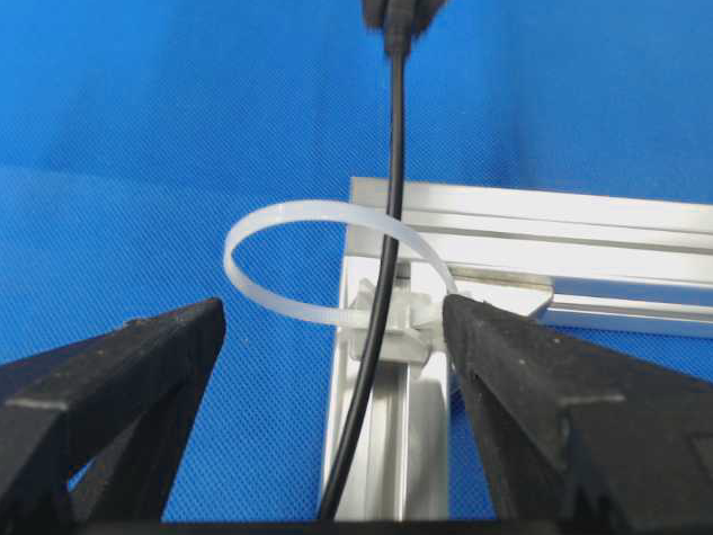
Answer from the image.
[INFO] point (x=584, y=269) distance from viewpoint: 7.8 inches
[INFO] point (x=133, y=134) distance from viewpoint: 10.4 inches
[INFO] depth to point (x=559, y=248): 7.9 inches
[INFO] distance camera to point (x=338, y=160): 10.2 inches
